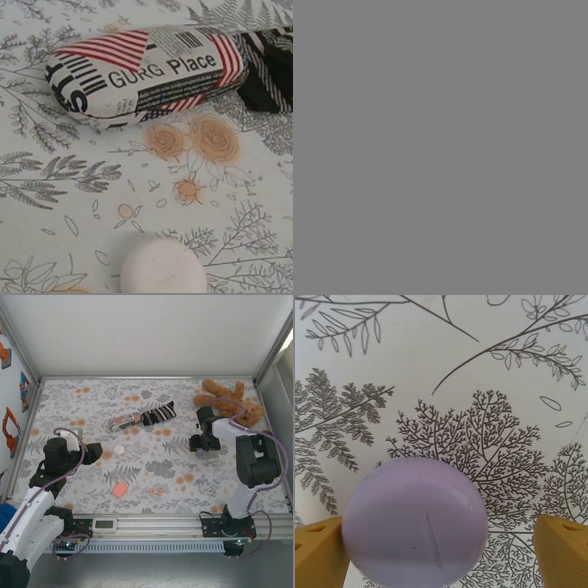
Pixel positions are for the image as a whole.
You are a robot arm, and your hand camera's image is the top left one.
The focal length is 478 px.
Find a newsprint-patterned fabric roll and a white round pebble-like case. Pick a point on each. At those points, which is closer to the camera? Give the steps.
Newsprint-patterned fabric roll: at (144, 72), depth ~ 30.0 cm
White round pebble-like case: at (164, 280), depth ~ 25.3 cm
Compare the depths: 25.3 < 30.0
Closer to the camera: white round pebble-like case
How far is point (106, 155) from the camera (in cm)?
29.9
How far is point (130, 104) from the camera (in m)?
0.292
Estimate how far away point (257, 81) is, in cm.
39.3
